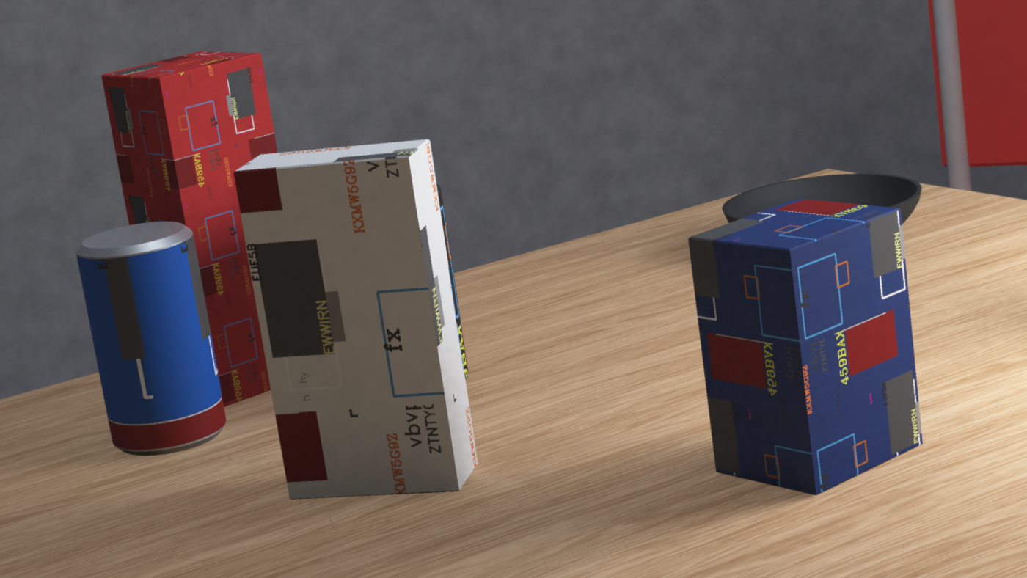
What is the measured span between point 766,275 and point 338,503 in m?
0.256

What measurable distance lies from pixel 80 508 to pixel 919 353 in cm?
47.0

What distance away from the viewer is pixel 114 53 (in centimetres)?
419.4

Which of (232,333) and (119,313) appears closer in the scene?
(119,313)

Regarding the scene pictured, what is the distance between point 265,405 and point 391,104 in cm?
312.2

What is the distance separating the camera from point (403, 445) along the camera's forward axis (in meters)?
1.109

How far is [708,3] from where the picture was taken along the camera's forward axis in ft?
15.005

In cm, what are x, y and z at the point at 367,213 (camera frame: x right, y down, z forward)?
(-7.2, -3.7, 107.8)

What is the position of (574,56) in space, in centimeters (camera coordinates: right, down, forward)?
(12.6, -47.9, 450.0)

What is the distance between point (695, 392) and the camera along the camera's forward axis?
1215mm

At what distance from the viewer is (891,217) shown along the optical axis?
1.049 meters

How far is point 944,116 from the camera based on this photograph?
108.36 inches

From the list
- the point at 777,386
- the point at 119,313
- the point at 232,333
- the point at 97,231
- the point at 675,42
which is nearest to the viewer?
the point at 777,386

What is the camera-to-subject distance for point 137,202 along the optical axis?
131.4 centimetres

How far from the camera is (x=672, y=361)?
127.6 cm

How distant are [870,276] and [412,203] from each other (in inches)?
8.83

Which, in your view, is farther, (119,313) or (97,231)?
(97,231)

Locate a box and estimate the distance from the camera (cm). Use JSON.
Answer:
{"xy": [358, 320], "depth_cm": 109.5}
